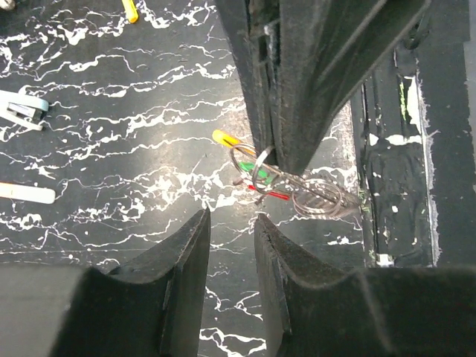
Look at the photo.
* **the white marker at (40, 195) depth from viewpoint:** 0.474 m
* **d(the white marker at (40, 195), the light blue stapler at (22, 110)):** 0.140 m
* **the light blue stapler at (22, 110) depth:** 0.465 m
